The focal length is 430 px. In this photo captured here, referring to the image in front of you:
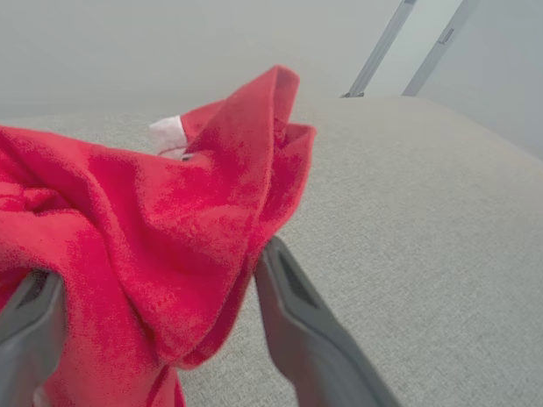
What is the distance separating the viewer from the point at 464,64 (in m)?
0.954

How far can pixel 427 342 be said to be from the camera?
308mm

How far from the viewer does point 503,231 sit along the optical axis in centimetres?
46.2

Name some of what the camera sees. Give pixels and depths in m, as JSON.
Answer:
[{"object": "seat", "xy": [475, 255], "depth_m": 0.406}]

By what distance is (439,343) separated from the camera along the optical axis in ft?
1.022

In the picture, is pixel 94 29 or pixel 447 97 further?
pixel 447 97

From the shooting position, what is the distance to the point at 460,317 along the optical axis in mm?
341

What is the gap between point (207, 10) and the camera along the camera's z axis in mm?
736

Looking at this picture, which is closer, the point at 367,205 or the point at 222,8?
the point at 367,205

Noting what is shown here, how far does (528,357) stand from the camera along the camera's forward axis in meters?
0.342

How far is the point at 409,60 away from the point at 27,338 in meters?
1.072

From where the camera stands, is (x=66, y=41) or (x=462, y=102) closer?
(x=66, y=41)

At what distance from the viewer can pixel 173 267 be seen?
10.9cm

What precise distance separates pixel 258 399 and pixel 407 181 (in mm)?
302

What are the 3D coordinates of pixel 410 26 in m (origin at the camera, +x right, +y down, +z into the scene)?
(0.288, -0.379, 1.003)

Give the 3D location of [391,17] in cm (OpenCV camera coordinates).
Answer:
(25.5, -40.7, 101.3)

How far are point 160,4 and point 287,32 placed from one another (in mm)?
333

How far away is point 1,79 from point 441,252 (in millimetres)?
575
